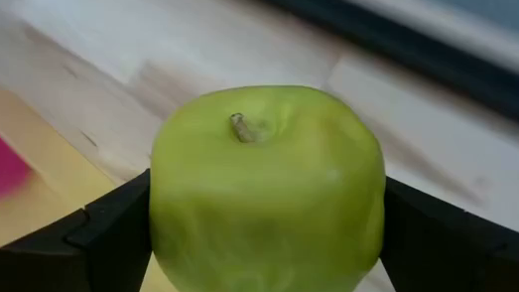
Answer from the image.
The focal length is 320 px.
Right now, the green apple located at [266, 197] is 4 centimeters from the gripper tips.
